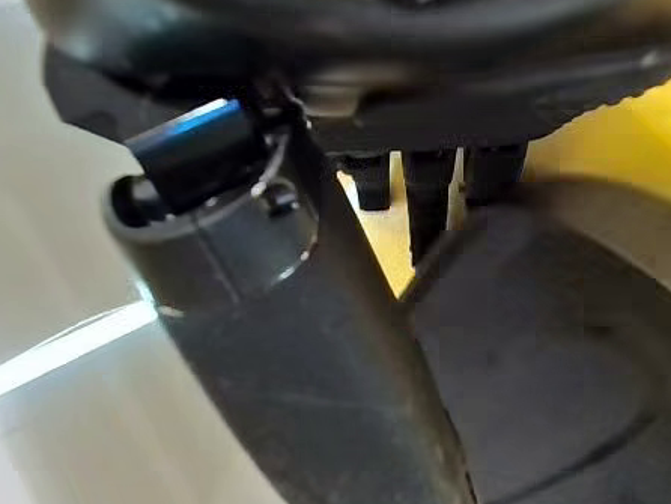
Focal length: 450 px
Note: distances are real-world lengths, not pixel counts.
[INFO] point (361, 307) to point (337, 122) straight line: 2.8 centimeters
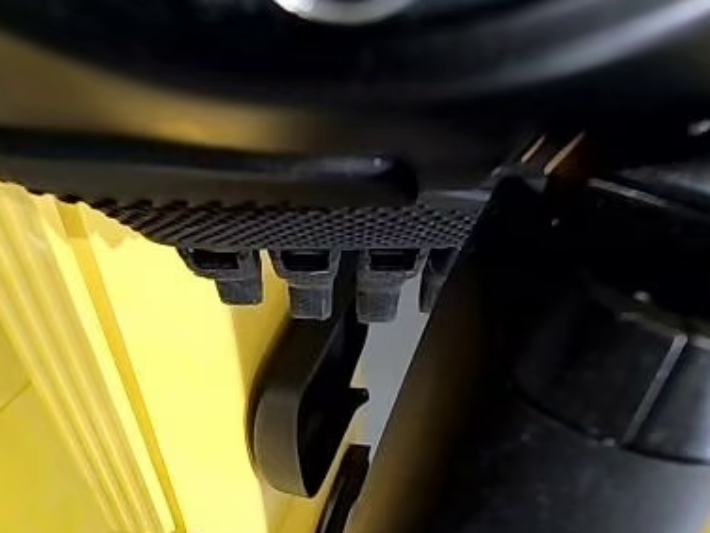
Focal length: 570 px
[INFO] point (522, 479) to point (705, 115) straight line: 4.2 centimeters
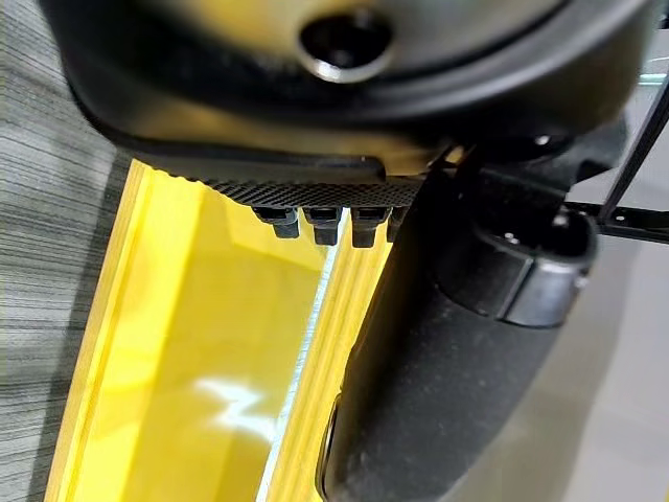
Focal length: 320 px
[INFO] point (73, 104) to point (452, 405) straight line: 69.4 centimeters
